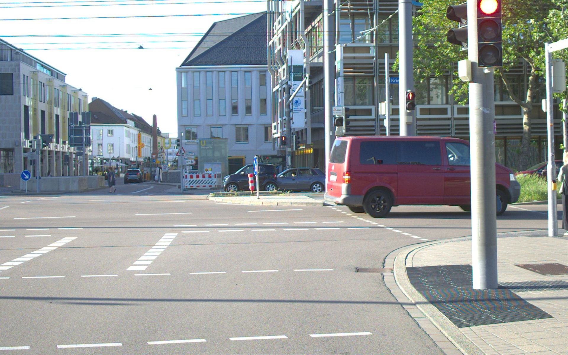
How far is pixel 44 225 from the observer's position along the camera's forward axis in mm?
22933

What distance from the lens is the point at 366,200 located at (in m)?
24.2

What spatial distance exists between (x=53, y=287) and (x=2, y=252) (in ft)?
16.8

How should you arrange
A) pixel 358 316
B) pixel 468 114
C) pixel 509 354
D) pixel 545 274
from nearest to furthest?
1. pixel 509 354
2. pixel 358 316
3. pixel 545 274
4. pixel 468 114

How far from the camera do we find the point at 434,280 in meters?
12.4

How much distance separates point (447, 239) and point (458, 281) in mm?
6736

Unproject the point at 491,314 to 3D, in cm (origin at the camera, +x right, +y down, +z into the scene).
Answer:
(199, 133, 964)

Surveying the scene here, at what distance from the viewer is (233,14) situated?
37226mm

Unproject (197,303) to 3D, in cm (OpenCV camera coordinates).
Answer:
(-88, 134, 1055)

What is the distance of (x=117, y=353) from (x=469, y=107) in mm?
61235

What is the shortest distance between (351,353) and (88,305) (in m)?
3.54

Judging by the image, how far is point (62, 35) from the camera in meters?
33.7

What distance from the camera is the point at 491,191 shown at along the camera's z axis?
988 inches

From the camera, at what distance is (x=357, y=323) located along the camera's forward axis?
30.6 ft

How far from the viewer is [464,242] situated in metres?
18.0

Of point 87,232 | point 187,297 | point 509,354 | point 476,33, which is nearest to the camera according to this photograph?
point 509,354

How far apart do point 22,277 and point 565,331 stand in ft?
23.2

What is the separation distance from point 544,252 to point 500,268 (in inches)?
85.5

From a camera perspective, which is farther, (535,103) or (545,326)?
(535,103)

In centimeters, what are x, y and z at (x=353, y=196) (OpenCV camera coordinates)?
(172, 54, 2429)

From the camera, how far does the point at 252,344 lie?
8.31 m

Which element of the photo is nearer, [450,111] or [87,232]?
[87,232]

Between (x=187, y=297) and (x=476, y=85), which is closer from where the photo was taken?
(x=187, y=297)
